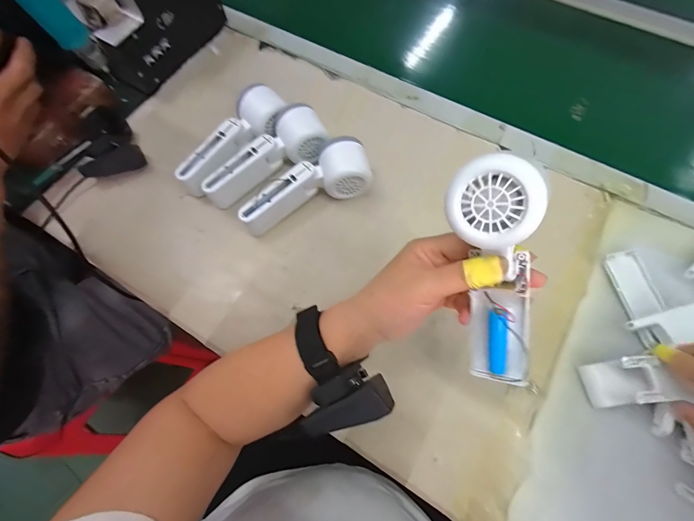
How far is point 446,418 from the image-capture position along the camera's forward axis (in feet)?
1.049

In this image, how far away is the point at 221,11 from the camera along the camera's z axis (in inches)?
19.62

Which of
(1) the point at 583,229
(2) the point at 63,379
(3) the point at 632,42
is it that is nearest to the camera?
(1) the point at 583,229

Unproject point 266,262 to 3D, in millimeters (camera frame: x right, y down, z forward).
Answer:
(-94, 3, 380)

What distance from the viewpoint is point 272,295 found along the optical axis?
0.372 metres

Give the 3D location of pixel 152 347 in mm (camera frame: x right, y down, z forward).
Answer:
(-319, 142, 531)

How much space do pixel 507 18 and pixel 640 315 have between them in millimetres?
1591

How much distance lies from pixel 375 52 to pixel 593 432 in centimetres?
233.7

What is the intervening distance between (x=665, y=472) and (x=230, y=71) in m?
0.694

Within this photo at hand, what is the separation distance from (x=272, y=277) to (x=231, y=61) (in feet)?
1.170

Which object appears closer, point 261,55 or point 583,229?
point 583,229

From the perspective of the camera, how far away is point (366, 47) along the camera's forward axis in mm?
2084

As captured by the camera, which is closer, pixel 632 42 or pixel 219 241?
pixel 219 241

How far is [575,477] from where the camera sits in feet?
0.983

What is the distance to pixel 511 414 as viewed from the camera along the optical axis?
1.050ft

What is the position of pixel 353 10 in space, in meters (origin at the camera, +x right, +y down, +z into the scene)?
(0.039, -1.470, 1.911)

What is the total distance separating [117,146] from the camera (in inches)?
15.58

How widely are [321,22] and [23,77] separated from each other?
2.092 m

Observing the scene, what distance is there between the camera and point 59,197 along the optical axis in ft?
1.334

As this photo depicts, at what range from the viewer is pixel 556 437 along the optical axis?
0.310 metres

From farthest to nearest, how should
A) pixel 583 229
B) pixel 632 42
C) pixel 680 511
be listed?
pixel 632 42
pixel 583 229
pixel 680 511

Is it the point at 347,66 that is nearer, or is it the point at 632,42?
the point at 347,66

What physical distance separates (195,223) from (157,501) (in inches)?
10.92
